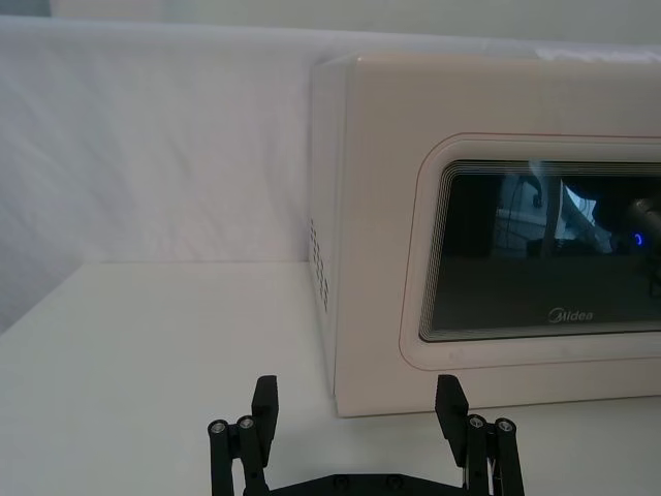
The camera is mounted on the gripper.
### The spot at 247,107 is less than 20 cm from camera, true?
No.

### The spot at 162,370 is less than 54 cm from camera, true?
Yes.

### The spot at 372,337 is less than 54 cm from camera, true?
Yes.

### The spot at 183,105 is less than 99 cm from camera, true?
Yes.

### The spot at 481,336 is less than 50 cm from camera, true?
Yes.

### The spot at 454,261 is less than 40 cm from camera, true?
Yes.

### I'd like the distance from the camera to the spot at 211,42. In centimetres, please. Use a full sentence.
Looking through the camera, the spot at 211,42 is about 46.2 cm away.

